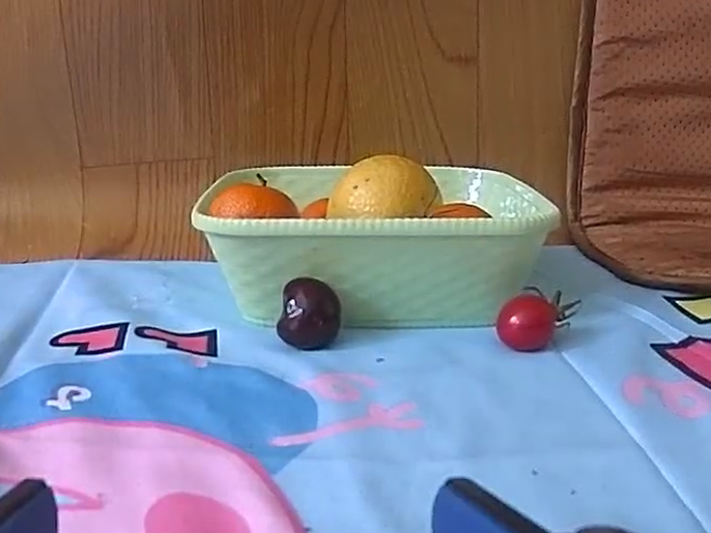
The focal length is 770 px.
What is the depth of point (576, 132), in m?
0.48
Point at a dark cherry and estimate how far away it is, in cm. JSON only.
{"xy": [307, 314], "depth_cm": 32.4}
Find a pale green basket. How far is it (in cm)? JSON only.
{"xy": [382, 265], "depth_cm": 33.4}
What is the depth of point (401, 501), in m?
0.22
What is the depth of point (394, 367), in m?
0.31
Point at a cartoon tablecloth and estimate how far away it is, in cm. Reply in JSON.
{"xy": [134, 431], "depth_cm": 26.8}
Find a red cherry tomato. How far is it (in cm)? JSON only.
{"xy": [528, 322], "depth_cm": 31.1}
